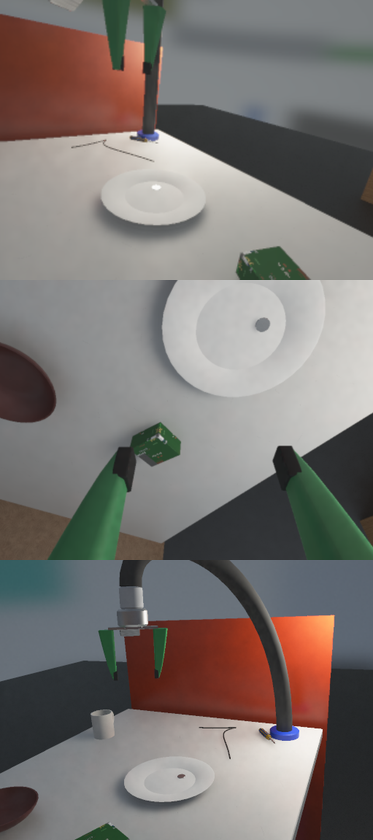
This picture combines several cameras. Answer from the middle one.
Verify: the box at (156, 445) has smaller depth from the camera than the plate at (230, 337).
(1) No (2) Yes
(1) No
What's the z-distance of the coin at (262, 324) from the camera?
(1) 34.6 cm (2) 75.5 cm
(1) 34.6 cm
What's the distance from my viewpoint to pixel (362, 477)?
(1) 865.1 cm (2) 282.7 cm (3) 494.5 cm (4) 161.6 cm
(4) 161.6 cm
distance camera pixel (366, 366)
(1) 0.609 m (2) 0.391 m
(2) 0.391 m
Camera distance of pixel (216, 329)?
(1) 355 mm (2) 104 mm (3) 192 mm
(1) 355 mm
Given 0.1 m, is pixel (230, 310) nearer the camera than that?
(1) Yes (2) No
(2) No
